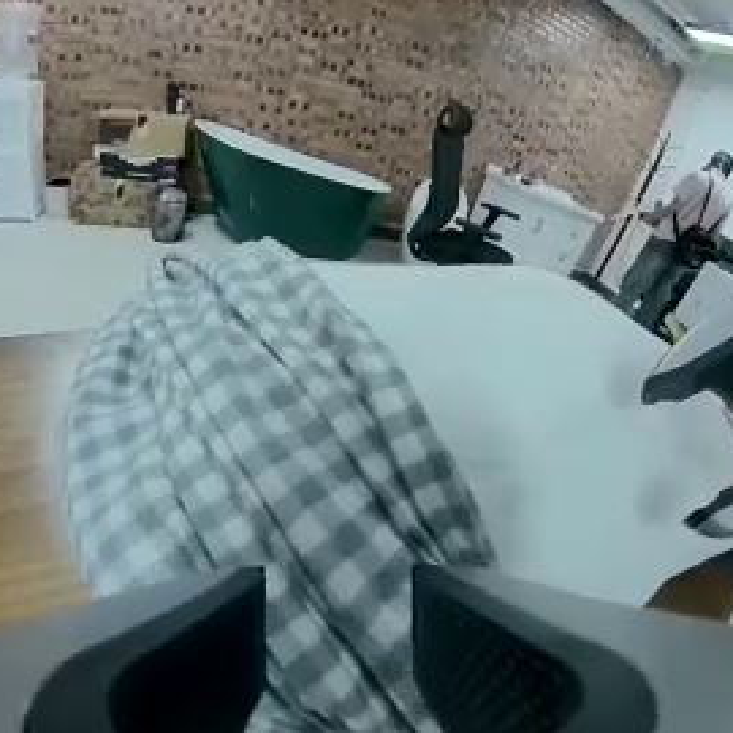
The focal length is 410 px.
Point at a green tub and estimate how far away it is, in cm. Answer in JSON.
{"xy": [318, 207], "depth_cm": 236.4}
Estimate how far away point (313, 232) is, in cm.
246.7
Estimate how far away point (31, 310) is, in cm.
148.6
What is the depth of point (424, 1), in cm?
225.0
